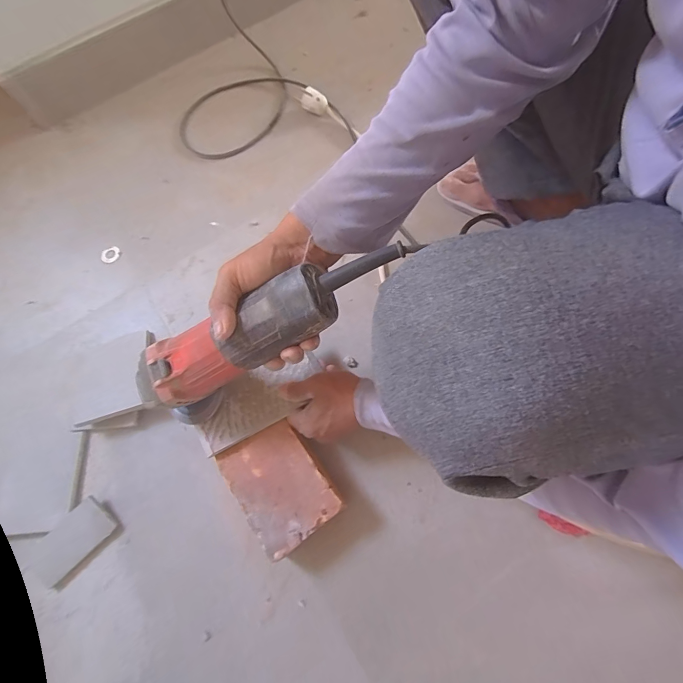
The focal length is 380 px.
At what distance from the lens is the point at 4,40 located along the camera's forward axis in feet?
1.865

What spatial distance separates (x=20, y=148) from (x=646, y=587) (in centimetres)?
111.1

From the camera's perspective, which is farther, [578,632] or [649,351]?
[578,632]

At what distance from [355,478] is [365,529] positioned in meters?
0.057

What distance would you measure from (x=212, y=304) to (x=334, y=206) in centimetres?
13.3

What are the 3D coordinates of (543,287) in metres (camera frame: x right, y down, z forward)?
(0.073, -0.019, 0.136)

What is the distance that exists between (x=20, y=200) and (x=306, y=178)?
1.619 ft

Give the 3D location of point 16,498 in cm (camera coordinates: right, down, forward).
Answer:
(-40.7, 19.7, 47.1)

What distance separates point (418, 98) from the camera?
0.297 meters

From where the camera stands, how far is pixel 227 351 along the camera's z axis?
0.324 meters

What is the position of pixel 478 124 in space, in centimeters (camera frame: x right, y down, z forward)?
(11.1, -17.5, 30.3)

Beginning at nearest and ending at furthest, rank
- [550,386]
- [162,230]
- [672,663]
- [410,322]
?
[550,386]
[410,322]
[672,663]
[162,230]

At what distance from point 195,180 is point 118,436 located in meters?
0.430

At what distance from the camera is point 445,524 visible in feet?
1.417

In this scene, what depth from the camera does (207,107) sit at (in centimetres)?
70.6

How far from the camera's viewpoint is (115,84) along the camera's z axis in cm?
71.0

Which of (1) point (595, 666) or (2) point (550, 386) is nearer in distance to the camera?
(2) point (550, 386)

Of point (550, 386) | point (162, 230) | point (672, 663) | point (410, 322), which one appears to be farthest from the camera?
point (162, 230)

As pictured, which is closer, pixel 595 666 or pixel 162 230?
pixel 595 666

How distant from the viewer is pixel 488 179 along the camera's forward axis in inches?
19.39

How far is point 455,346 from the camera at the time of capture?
0.141 m

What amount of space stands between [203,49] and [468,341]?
914 millimetres

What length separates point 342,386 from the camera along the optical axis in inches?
15.78
